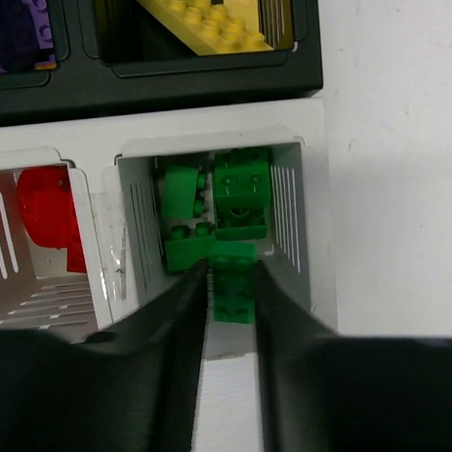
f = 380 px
<question>Looking at this photo directly, which side of the picture is the white slatted box at (33, 144) on, left or right?</question>
<answer>left</answer>
<question>Would turning the camera right swing it away from or toward the white slatted box at (33, 144)?</question>
<answer>away from</answer>
